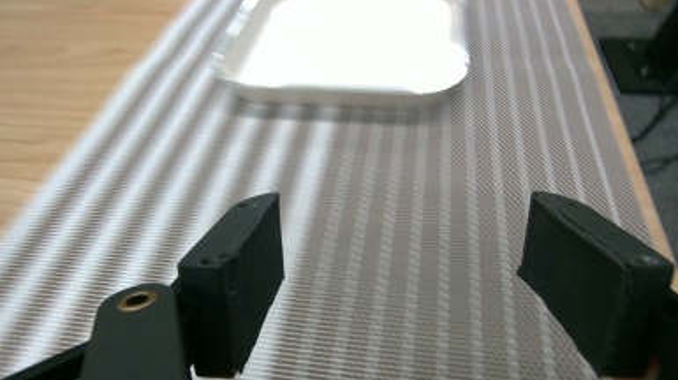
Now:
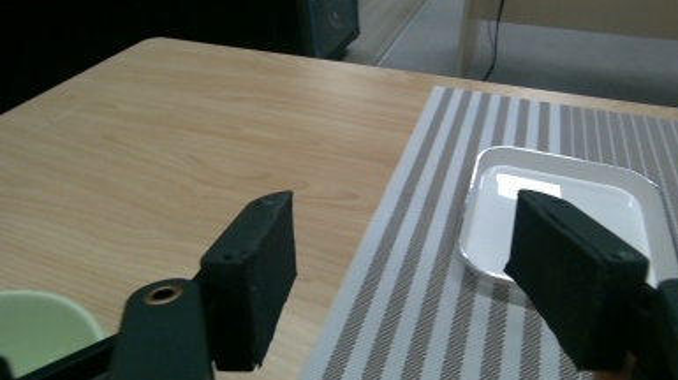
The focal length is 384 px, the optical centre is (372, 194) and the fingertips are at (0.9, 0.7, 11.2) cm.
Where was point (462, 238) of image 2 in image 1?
[233, 65]
